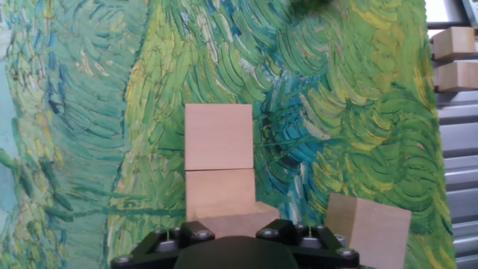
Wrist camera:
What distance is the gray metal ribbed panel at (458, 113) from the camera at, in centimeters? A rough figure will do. 42 centimetres
